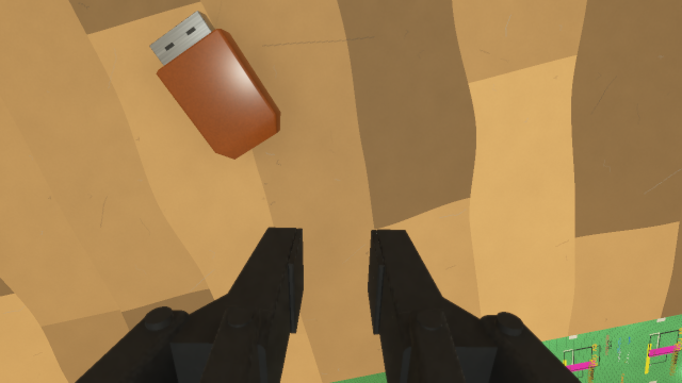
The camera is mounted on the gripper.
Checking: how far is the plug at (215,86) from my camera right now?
around 11.1 cm
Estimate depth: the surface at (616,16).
around 11.8 cm
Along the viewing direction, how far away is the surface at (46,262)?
around 14.6 cm
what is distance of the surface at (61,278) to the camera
around 14.9 cm
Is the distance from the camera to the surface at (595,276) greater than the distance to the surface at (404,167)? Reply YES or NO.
YES
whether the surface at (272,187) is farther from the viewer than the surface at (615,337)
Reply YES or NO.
NO
